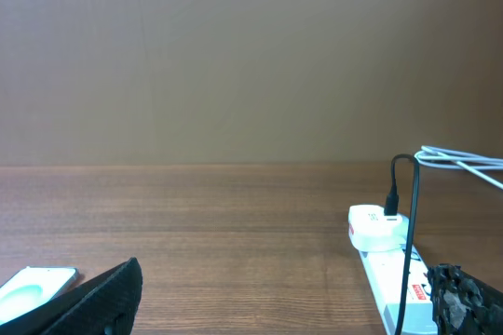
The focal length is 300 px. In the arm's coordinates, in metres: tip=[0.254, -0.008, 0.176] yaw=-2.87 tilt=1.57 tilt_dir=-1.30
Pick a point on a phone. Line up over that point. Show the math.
Phone: pixel (36, 283)
Where the gripper would land: below the image
Gap right in the image ≈ -0.273 m
Gap up in the image ≈ 0.172 m
Image right, in the arm's axes = (cos(yaw), sin(yaw)) = (cos(-2.87), sin(-2.87)) = (-0.963, -0.268)
Image up, in the arm's axes = (-sin(yaw), cos(yaw)) = (0.268, -0.963)
Move = gap right × image right + gap up × image up = -0.273 × (-0.963, -0.268) + 0.172 × (0.268, -0.963) = (0.309, -0.092) m
Target = tip + move = (0.254, -0.008) + (0.309, -0.092) = (0.563, -0.100) m
Distance to move = √(0.309² + (-0.092)²) = 0.322 m
Lined up already (within 0.02 m)? 0.322 ≥ 0.02, so no
